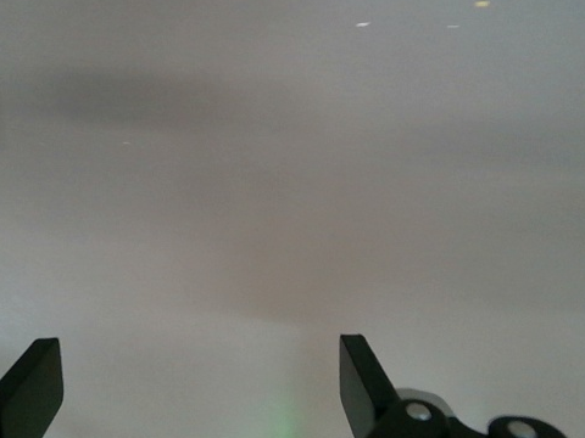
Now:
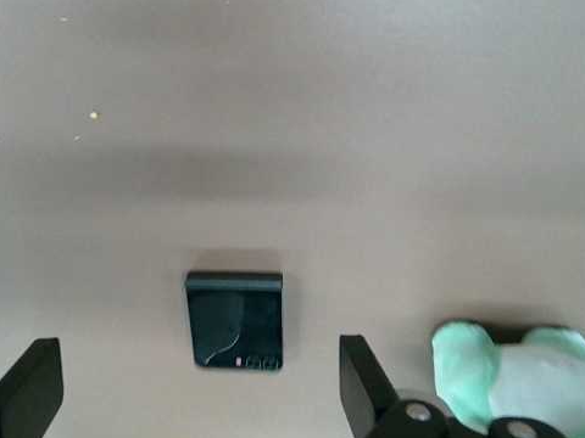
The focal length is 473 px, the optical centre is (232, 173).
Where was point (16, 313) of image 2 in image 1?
[314, 199]
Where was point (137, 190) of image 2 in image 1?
[491, 81]
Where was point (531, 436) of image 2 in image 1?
on the gripper
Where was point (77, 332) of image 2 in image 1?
[369, 219]
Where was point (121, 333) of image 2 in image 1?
[413, 221]
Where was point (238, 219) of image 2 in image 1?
[576, 115]
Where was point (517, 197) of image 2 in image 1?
out of view
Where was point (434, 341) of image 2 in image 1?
out of view
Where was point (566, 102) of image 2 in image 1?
out of view
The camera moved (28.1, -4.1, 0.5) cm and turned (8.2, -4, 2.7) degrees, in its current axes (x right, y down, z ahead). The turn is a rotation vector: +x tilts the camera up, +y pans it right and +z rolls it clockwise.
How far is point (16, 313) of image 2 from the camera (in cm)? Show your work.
In image 1: (314, 199)
Lens distortion: small
Without the rotation = (314, 199) rotated by (-8.2, 4, -2.7) degrees = (353, 264)
Disparity in x = 353 - 16 = 337 px
Pixels from centre = 353 - 232 = 121 px
Depth = (focal length * move right - pixels from centre * move ahead) / disparity = (473 * 28.1 - 121 * 0.5) / 337 = (13291.3 - 60.5) / 337 = 13230.8 / 337 = 39.3 cm
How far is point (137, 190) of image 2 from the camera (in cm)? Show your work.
In image 1: (491, 81)
Lens distortion: small
Without the rotation = (491, 81) rotated by (-8.2, 4, -2.7) degrees = (527, 134)
Disparity in x = 527 - 137 = 390 px
Pixels from centre = 527 - 232 = 295 px
Depth = (focal length * move right - pixels from centre * move ahead) / disparity = (473 * 28.1 - 295 * 0.5) / 390 = (13291.3 - 147.5) / 390 = 13143.8 / 390 = 33.7 cm
